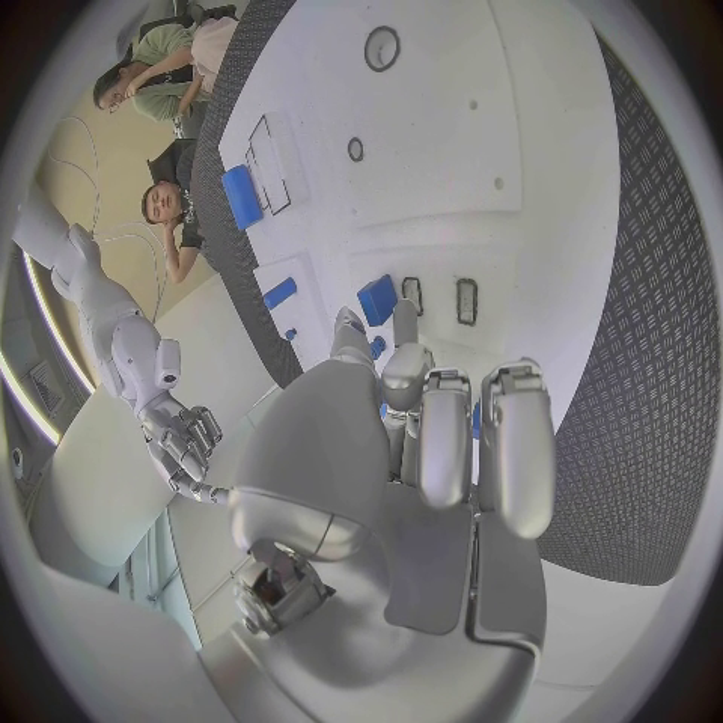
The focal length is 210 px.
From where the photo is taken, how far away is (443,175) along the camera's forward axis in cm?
8.1

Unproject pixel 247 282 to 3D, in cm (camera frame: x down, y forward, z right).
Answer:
(-13.2, 35.5, -23.7)

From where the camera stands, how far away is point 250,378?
117.2 centimetres

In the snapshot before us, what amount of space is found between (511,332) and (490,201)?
61 mm

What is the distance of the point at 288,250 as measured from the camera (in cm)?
21.0

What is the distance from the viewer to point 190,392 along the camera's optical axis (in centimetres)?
92.5

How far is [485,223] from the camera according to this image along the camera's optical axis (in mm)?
85

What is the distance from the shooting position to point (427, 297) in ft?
0.412

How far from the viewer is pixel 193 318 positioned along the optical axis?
0.928m

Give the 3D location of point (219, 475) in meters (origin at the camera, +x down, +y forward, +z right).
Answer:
(0.652, 1.200, -1.091)

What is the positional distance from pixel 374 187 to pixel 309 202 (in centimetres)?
7.7

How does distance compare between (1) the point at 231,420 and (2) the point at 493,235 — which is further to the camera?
(1) the point at 231,420

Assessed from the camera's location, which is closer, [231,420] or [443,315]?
[443,315]

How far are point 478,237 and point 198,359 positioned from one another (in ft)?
4.405

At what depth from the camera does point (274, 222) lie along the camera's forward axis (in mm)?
199

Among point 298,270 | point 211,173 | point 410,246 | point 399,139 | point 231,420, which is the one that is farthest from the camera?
point 231,420

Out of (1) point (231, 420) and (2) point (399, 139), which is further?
(1) point (231, 420)

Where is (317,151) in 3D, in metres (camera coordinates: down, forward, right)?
(-0.130, 0.121, -0.038)

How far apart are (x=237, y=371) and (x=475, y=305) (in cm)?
131.5

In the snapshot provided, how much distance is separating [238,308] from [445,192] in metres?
0.566

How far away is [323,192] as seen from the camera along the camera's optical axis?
0.459 feet

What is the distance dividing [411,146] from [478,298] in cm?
7.6

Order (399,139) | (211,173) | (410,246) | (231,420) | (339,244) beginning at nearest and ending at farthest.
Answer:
1. (399,139)
2. (410,246)
3. (339,244)
4. (211,173)
5. (231,420)
